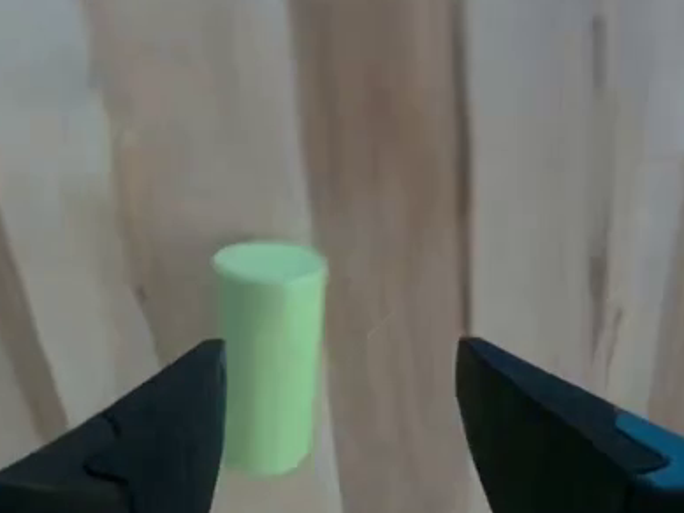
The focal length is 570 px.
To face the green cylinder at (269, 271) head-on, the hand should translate 0.016 m to the left and 0.003 m up.
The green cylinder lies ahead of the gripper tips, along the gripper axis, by 0.041 m.
